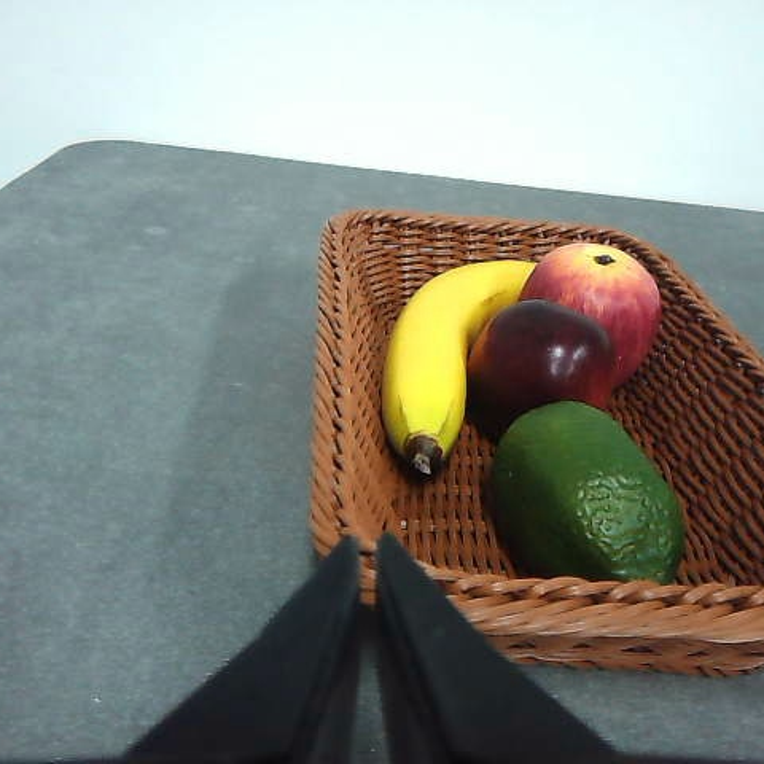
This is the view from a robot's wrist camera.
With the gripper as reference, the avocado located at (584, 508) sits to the right.
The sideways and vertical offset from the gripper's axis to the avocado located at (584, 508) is 7.0 cm right and 5.1 cm down.
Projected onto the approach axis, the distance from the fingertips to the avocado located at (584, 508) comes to 10.3 cm.
